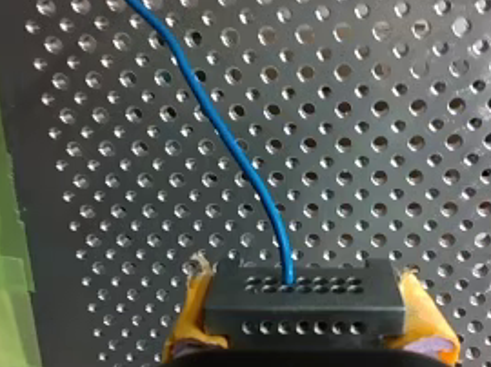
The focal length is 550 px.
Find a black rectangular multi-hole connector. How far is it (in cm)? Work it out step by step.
Location: (339, 309)
Endpoints: (206, 304), (402, 304)
Size in pixels = 402 - 206 = 196 px
True size ≈ 4.0 cm
Distance from the camera = focal length · true size / size in pixels = 550 · 4.0 / 196 = 11.2 cm
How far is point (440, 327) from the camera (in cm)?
11.4
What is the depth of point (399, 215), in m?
0.32
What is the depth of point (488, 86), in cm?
28.9
